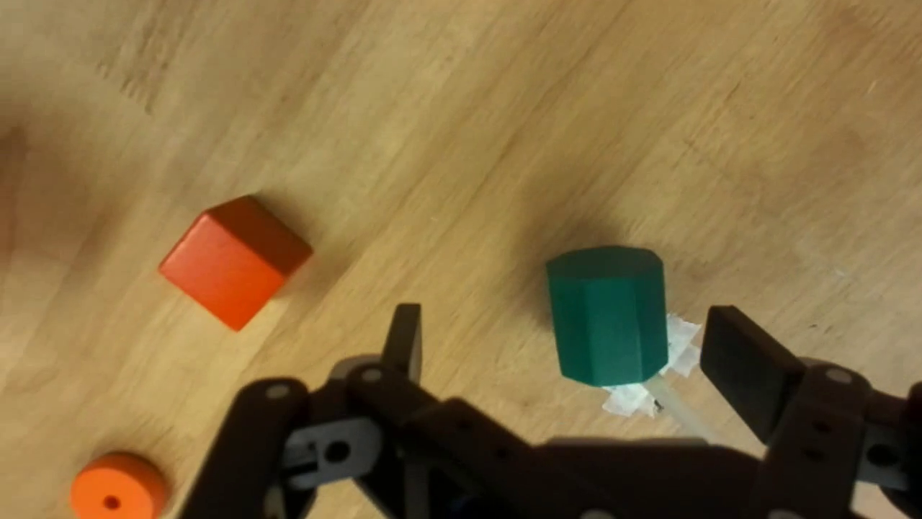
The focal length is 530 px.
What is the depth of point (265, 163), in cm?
19.2
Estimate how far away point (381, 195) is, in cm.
19.4
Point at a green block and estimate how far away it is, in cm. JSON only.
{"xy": [606, 283], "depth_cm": 16.4}
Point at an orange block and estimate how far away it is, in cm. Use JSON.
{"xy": [238, 253], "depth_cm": 16.8}
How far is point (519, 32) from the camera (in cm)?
17.8
